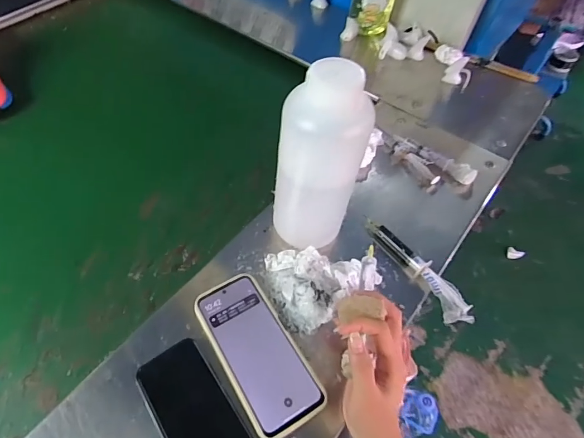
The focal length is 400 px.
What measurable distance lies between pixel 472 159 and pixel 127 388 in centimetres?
58.1

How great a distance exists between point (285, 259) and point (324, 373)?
13.4 cm

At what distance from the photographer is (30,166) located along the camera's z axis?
63.5 cm

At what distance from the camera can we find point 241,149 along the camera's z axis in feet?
2.266

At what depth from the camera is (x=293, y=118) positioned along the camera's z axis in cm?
40.5

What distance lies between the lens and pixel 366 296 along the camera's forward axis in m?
0.416

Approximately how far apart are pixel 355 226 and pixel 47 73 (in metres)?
0.699

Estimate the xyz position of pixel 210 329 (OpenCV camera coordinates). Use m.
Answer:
(-0.096, 0.127, 0.463)

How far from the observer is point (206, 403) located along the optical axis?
1.380 feet

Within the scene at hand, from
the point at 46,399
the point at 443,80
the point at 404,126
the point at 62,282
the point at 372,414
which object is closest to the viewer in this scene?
the point at 372,414

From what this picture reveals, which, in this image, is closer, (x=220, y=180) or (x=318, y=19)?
(x=220, y=180)

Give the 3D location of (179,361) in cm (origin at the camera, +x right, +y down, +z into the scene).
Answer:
(-12.3, 15.4, 43.5)

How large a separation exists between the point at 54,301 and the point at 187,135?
353 millimetres

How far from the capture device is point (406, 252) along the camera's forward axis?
1.780 ft

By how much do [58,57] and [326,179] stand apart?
71.1 centimetres

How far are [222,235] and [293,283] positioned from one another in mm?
156

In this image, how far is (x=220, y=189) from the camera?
637 millimetres

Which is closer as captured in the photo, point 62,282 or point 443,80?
point 62,282

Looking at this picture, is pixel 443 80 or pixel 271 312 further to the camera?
pixel 443 80

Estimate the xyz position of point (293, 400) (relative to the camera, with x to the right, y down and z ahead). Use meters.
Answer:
(-0.001, 0.188, 0.432)

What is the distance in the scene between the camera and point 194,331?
47.1cm

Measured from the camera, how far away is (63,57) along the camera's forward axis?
79.6 cm

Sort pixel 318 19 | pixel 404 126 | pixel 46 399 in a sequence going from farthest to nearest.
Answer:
pixel 318 19
pixel 404 126
pixel 46 399
